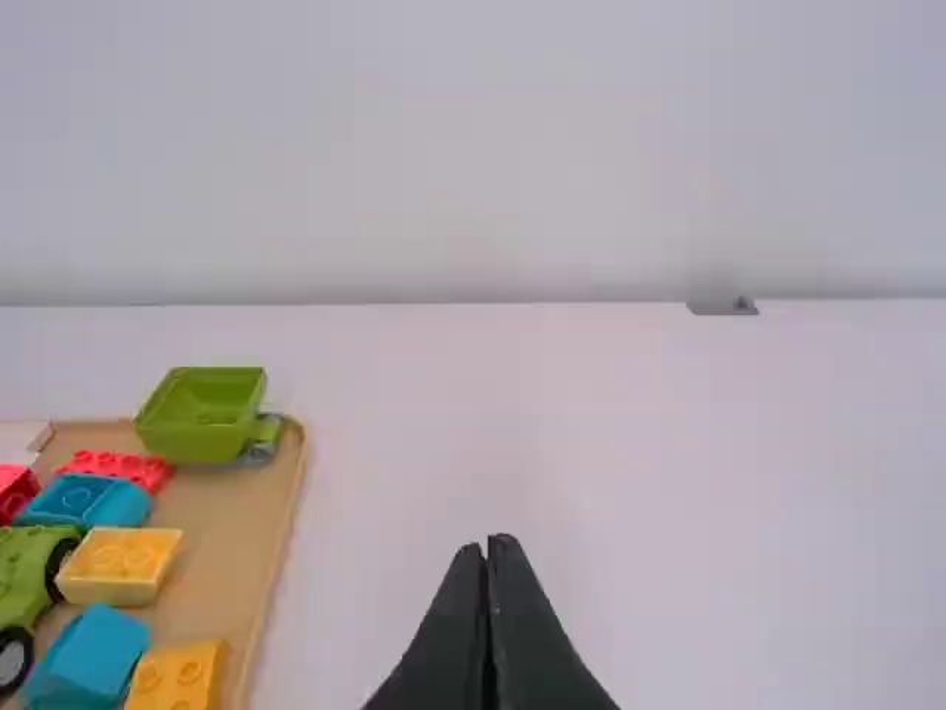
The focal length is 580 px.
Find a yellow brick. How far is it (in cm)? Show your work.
Pixel: (120, 565)
Edges: (64, 565), (169, 567)
Size in pixels = √((169 − 64)² + (567 − 565)²) = 105 px
Actual size ≈ 5.0 cm
Depth = focal length × actual size ÷ size in pixels = 580 × 5.0 ÷ 105 = 27.6 cm
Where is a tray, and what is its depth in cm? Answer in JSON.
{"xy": [231, 514], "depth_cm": 33.9}
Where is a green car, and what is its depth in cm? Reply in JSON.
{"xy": [34, 553], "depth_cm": 28.1}
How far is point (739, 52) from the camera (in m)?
0.480
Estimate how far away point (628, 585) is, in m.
0.305
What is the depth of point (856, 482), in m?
0.368
